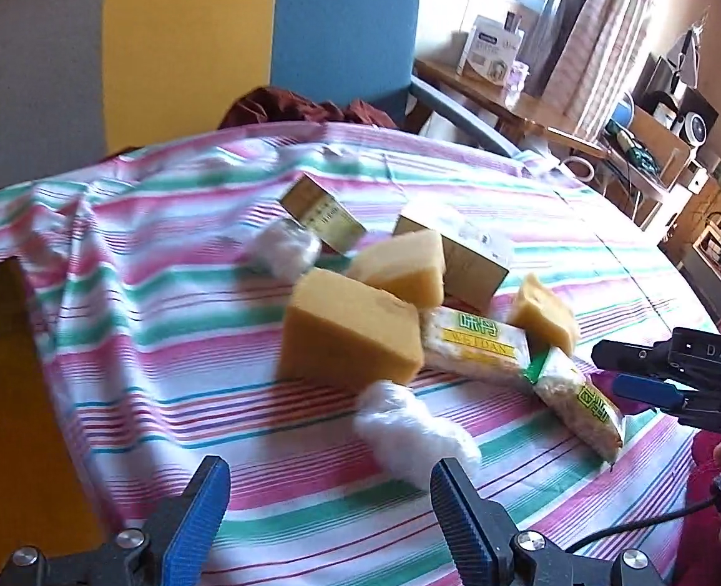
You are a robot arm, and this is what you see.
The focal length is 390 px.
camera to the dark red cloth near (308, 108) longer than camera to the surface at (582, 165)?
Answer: no
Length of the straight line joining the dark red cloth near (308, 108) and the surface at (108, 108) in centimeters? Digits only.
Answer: 47.4
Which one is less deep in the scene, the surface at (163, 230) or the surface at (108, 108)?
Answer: surface at (163, 230)
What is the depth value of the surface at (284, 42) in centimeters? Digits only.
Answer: 74.0
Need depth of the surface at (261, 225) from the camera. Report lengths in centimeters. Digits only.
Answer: 32.3
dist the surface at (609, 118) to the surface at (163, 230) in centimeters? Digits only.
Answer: 190.2
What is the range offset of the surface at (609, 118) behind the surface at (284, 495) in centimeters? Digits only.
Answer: 121.8
